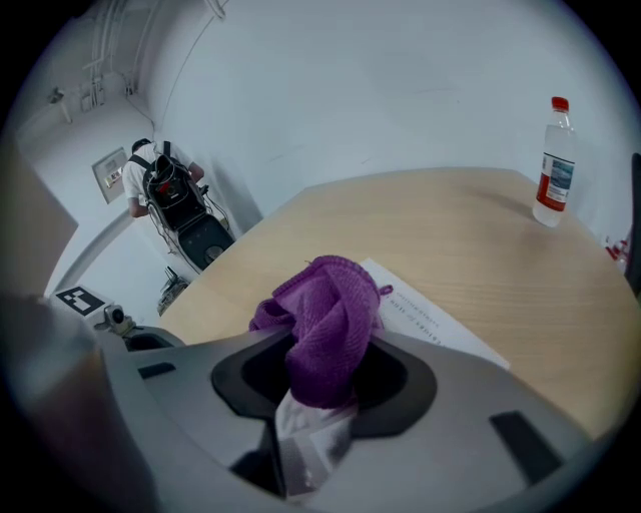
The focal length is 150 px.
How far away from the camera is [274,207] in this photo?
106.7 centimetres

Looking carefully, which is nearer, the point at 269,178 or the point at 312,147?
the point at 312,147

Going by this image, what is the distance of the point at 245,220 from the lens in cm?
135.6

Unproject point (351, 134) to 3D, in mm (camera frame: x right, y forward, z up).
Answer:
(116, 572, 523)

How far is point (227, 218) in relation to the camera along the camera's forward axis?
148.0 centimetres

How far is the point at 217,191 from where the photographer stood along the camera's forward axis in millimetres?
1254

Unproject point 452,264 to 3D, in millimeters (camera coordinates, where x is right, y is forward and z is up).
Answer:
(173, 170, -17)

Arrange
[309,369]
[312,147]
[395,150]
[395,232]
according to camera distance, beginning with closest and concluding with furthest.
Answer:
[309,369] → [395,232] → [395,150] → [312,147]

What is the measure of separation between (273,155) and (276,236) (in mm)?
676

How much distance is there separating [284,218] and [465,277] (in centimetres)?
50.1

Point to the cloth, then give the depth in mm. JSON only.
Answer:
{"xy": [323, 320], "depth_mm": 73}

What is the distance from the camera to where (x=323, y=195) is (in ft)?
1.924

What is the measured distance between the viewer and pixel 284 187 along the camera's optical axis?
91.5 centimetres

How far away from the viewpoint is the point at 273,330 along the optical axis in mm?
84

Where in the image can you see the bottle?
(552, 166)

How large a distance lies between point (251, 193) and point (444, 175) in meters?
1.203

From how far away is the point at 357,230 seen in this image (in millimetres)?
305

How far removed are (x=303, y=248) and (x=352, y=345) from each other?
0.261 metres

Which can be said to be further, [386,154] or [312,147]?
[312,147]
